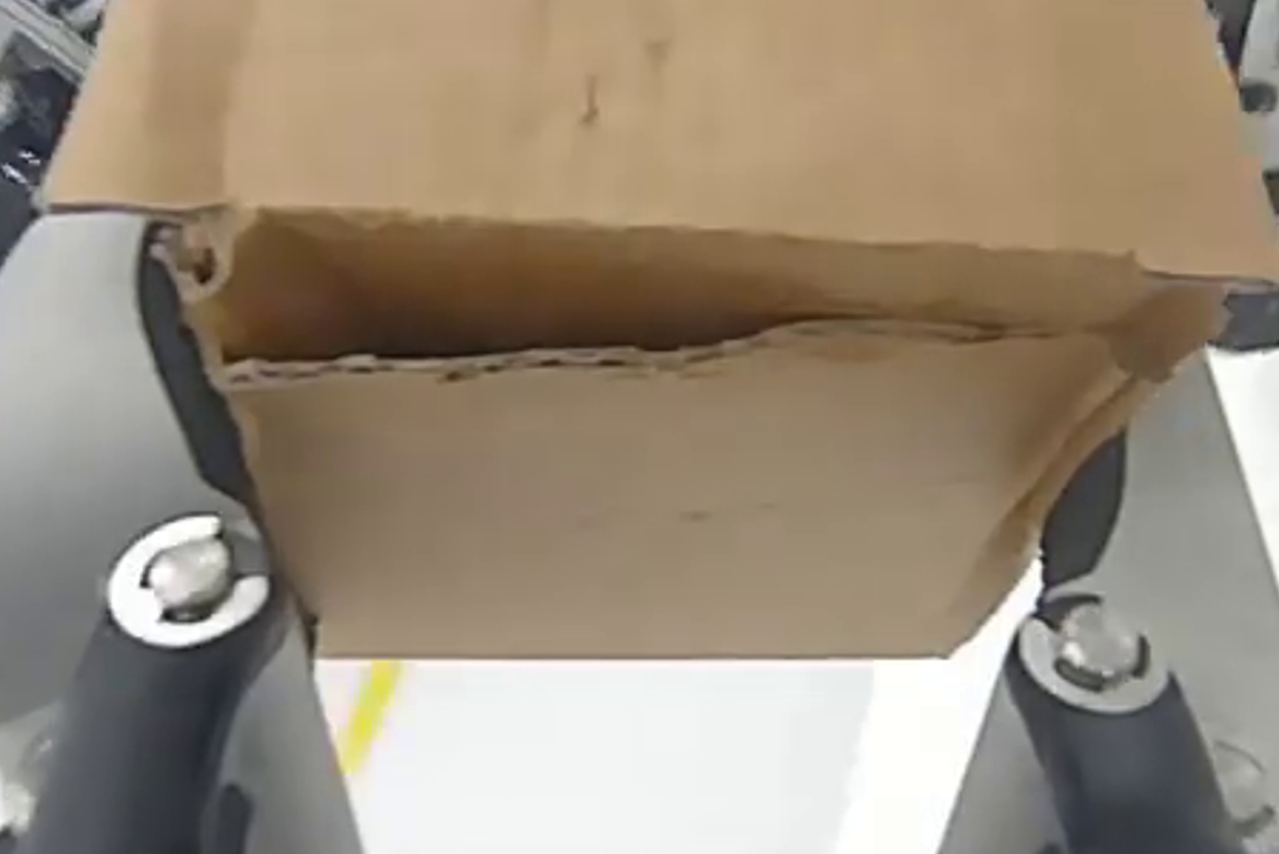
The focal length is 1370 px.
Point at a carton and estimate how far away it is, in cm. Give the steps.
Pixel: (658, 69)
Edges: (83, 94), (1251, 161)
Size in the image = √((1251 - 83)² + (161 - 94)²) = 1170 px
True size ≈ 8.4 cm
Depth = focal length · true size / size in the image = 1370 · 8.4 / 1170 = 9.8 cm
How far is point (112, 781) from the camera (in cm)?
7.8
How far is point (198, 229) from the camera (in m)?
0.09
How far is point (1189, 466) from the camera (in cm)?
10.6
